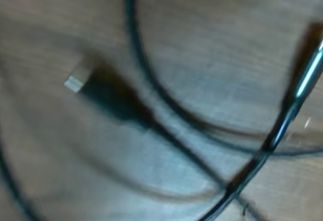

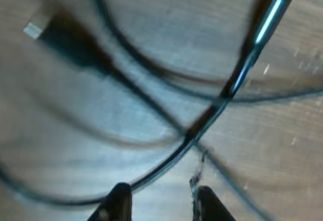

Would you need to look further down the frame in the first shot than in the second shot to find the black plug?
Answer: Yes.
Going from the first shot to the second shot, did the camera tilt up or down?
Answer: Down.
